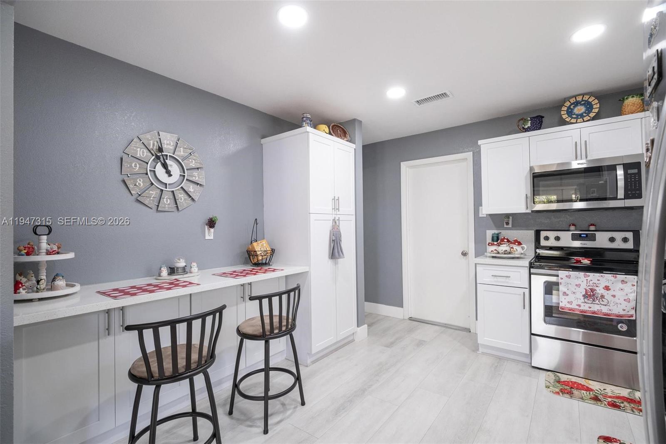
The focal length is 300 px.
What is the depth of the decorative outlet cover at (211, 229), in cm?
257.2
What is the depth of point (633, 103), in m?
2.424
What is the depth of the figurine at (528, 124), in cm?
294.7
